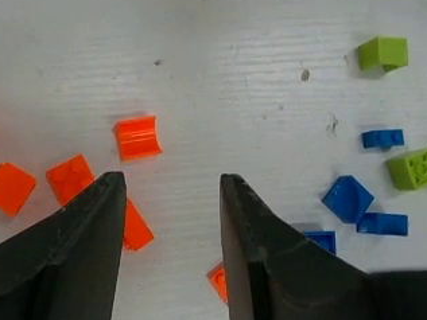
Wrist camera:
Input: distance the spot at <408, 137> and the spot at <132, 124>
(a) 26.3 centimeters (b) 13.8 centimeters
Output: b
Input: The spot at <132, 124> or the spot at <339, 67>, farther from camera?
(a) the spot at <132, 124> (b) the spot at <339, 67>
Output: b
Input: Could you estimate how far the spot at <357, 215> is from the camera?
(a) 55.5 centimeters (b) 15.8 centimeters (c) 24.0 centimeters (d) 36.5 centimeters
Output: c
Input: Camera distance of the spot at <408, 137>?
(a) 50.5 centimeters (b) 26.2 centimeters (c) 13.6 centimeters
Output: b
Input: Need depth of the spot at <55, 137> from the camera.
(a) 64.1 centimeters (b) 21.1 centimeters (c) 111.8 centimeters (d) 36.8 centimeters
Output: b
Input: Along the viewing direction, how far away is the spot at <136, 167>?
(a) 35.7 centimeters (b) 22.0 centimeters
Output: b
